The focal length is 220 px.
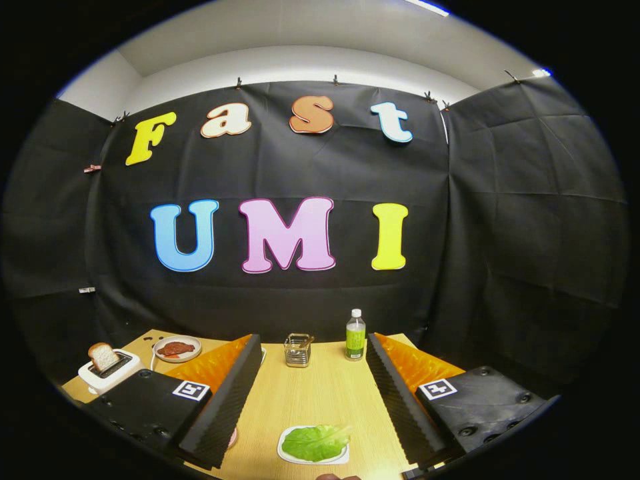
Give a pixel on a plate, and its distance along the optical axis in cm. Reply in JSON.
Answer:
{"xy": [177, 348], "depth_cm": 60.4}

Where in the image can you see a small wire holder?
[298,351]

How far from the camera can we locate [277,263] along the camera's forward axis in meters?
0.825

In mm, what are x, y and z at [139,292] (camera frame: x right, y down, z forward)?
(-860, 272, 741)

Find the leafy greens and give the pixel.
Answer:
[316,442]

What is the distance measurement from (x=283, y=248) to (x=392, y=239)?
456mm

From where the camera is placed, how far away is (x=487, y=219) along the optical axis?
0.771m

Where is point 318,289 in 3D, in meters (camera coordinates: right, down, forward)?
(-0.007, 0.222, 0.845)

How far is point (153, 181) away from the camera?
0.759 meters

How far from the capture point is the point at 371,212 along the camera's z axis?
88.1 centimetres

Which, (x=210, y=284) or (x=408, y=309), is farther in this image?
(x=408, y=309)

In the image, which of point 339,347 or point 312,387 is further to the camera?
point 339,347

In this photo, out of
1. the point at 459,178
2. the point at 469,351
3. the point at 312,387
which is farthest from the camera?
the point at 459,178

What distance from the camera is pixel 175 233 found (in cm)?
77.3

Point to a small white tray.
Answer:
(288, 456)

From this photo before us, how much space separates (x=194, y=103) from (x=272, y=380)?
1430 mm

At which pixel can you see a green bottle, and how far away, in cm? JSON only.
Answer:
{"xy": [355, 335], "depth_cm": 60.2}

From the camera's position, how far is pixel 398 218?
90.1 centimetres

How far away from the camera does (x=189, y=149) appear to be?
2.561 ft

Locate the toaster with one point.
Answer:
(109, 371)

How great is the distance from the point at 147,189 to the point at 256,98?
713mm

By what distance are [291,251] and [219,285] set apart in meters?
0.331

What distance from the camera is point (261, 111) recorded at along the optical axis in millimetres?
810
